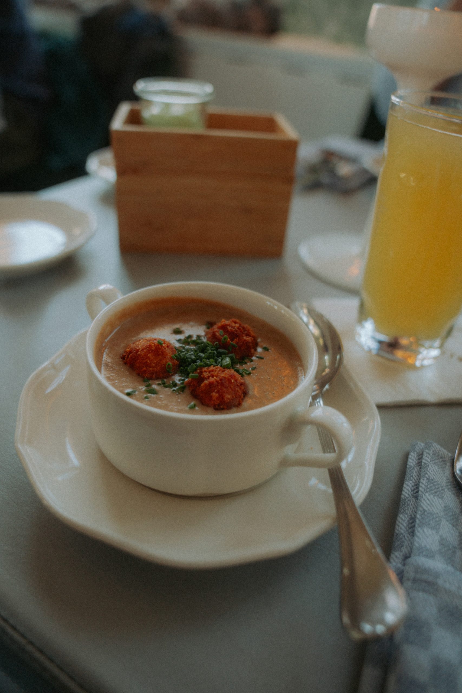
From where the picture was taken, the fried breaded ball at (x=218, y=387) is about 0.33 m away.
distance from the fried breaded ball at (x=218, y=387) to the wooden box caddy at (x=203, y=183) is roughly 0.27 m
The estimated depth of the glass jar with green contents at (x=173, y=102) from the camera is 0.56 m.
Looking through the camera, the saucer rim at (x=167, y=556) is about 0.28 m away.
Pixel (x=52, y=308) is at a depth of 0.49 m.
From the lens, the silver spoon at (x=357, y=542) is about 0.29 m away.
